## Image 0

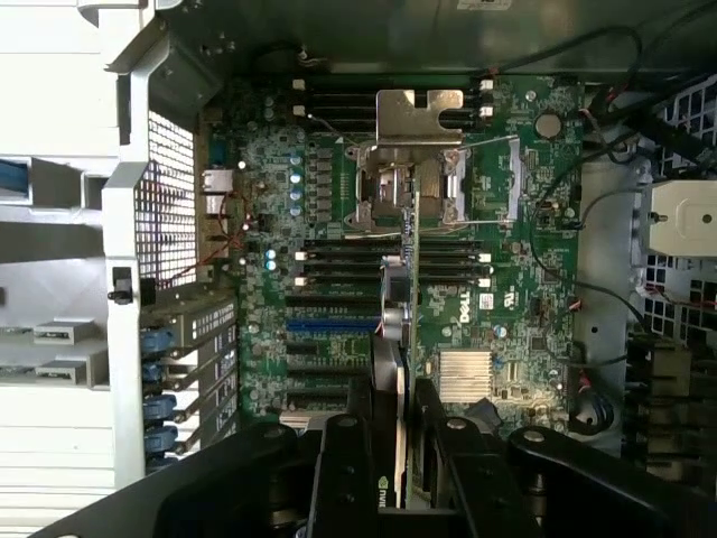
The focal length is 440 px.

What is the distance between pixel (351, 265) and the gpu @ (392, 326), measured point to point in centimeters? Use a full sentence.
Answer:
The direct distance between pixel (351, 265) and the gpu @ (392, 326) works out to 21.2 cm.
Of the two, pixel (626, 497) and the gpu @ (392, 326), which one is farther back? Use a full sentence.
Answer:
When pixel (626, 497) and the gpu @ (392, 326) are compared by camera distance, the farther is the gpu @ (392, 326).
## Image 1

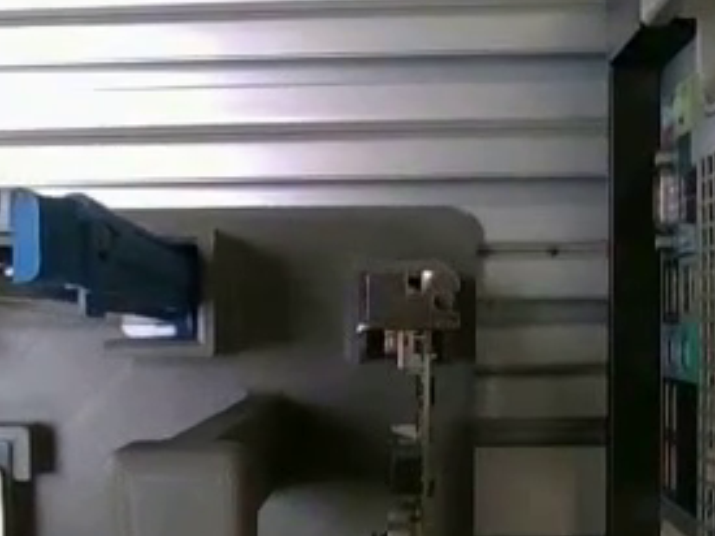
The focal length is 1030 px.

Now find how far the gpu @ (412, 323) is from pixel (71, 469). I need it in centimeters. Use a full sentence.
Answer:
From pixel (71, 469) to the gpu @ (412, 323) it is 17.2 cm.
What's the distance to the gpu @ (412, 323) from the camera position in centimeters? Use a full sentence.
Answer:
The range from the camera to the gpu @ (412, 323) is 21.4 cm.
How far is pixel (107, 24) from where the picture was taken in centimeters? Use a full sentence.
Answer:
Seen from the camera, pixel (107, 24) lies at a depth of 35.3 cm.
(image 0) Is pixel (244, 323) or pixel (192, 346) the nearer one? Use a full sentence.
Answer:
Checking pixel (244, 323) against pixel (192, 346), the one with less depth is pixel (192, 346).
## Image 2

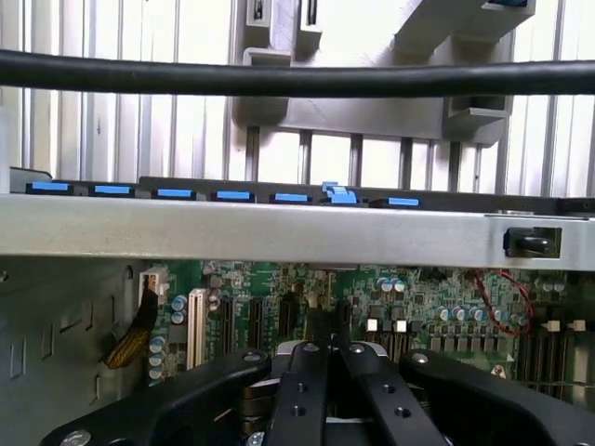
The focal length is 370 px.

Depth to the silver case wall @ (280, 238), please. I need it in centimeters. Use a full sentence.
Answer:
Judging by eye, the silver case wall @ (280, 238) is 10.6 cm from the camera.
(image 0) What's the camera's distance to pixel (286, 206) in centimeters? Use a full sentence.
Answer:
Along the camera's viewing axis, pixel (286, 206) is 36.7 cm out.
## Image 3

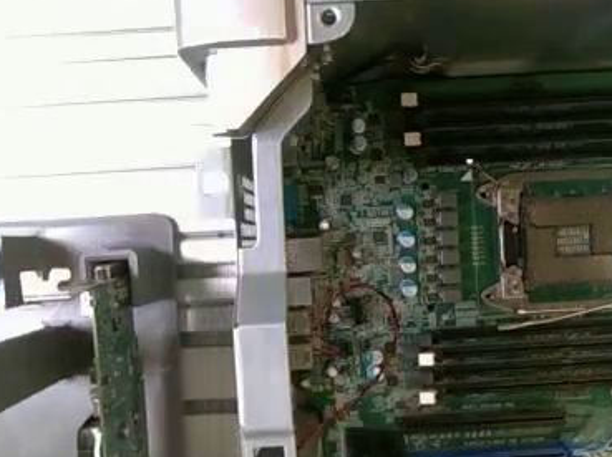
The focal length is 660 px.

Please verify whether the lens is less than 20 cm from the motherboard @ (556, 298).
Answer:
No.
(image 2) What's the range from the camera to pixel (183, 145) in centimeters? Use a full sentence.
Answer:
The camera's distance to pixel (183, 145) comes out to 26.8 cm.
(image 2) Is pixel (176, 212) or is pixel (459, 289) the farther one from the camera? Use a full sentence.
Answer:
Of pixel (176, 212) and pixel (459, 289), the camera is farther from pixel (459, 289).
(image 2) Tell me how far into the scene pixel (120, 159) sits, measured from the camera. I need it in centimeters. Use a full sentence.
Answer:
The camera's distance to pixel (120, 159) comes out to 26.4 cm.
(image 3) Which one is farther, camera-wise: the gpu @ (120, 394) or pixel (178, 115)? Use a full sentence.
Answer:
Seen from the camera, of the gpu @ (120, 394) and pixel (178, 115) the further one is pixel (178, 115).
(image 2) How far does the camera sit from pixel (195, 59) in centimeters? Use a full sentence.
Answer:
Pixel (195, 59) has a depth from the camera of 26.6 cm.
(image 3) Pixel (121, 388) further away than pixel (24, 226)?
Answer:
No.
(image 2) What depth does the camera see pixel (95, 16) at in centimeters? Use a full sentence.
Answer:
The camera sees pixel (95, 16) at a depth of 25.8 cm.
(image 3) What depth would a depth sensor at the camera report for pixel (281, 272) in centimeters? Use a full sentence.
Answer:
Pixel (281, 272) lies at roughly 22.0 cm from the camera.
